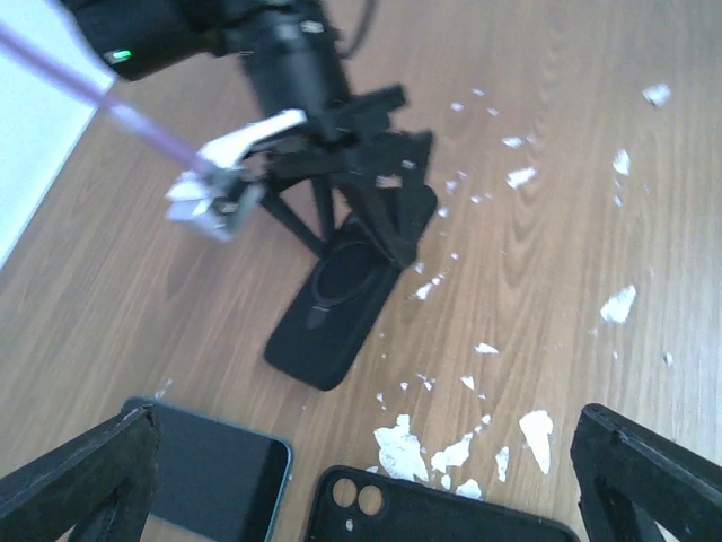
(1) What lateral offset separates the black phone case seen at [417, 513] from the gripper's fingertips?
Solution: right: 1.3 in
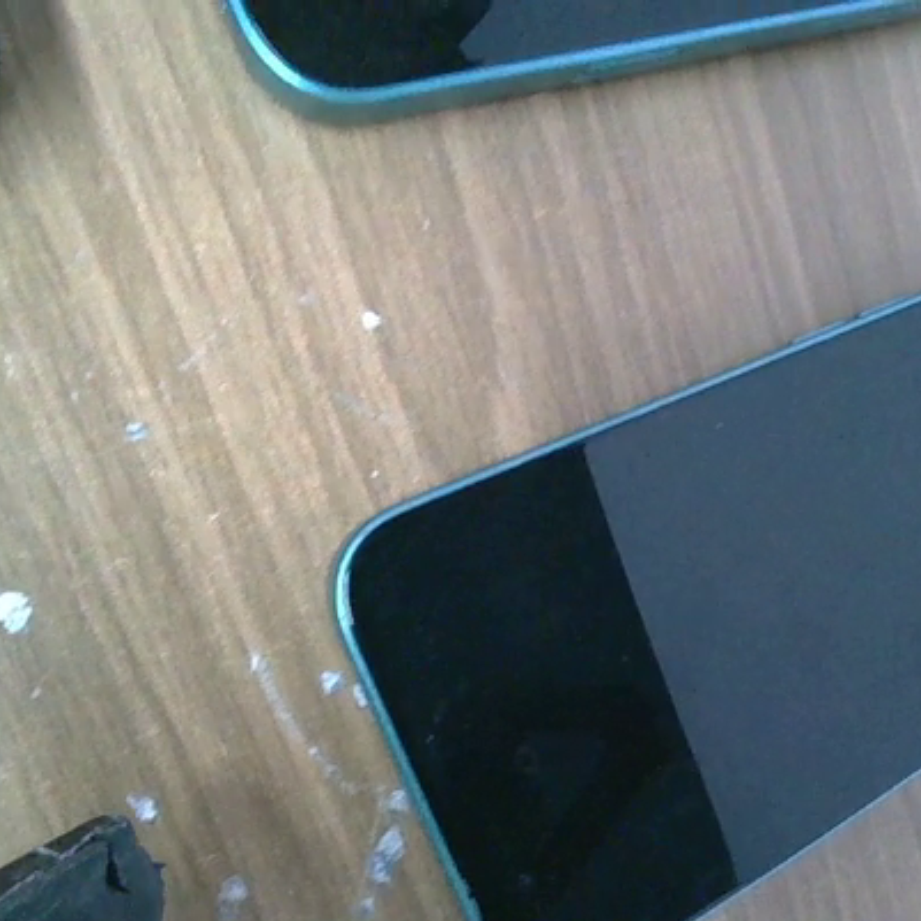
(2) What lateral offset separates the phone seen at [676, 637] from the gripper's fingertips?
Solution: right: 0.5 in
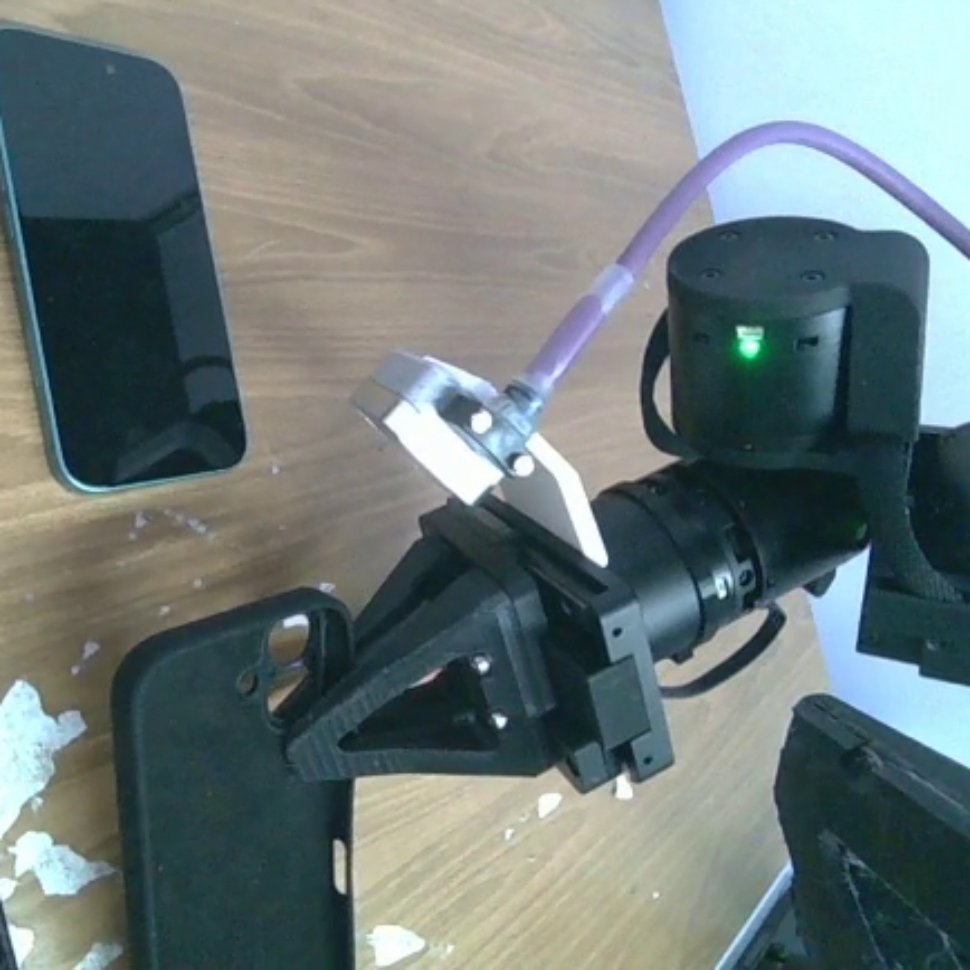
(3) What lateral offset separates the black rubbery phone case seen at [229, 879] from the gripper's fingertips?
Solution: left: 1.6 in
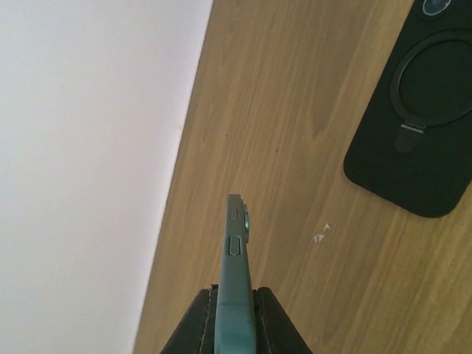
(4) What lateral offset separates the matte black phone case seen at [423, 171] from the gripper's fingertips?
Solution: right: 4.3 in
